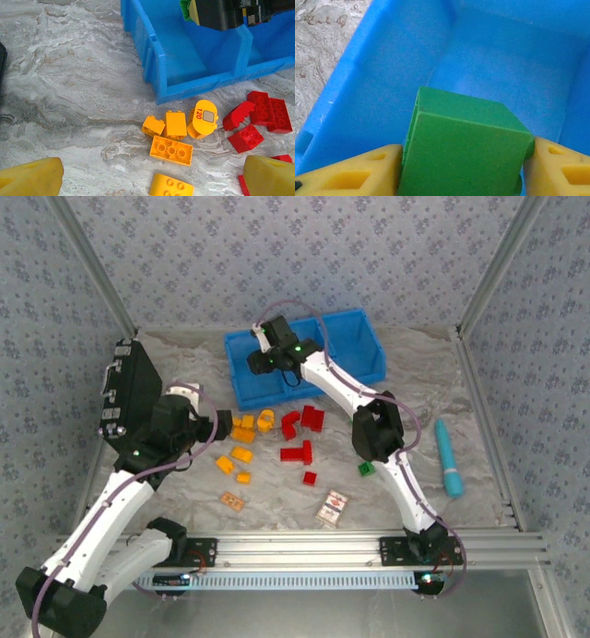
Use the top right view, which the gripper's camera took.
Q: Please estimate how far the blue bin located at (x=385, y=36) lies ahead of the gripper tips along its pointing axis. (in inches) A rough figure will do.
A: 3 in.
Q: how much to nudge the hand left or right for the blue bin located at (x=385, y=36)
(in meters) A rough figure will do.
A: Left 0.05 m.
